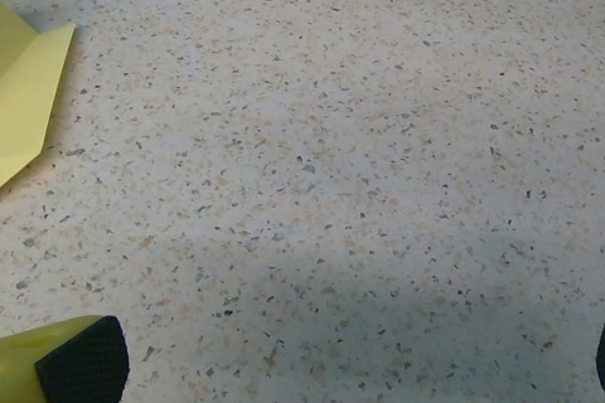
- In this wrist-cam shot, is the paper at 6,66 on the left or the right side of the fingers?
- Left
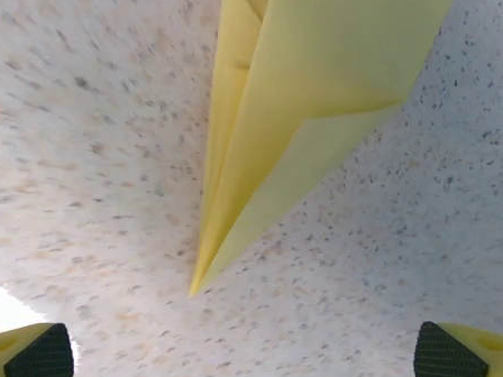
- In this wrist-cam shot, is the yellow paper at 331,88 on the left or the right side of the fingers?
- Right
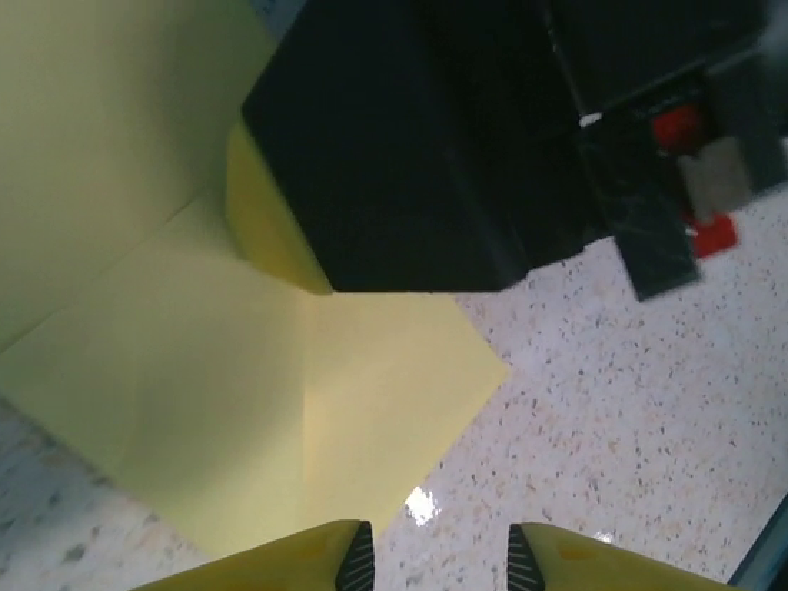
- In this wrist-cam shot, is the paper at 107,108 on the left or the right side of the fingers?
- Left
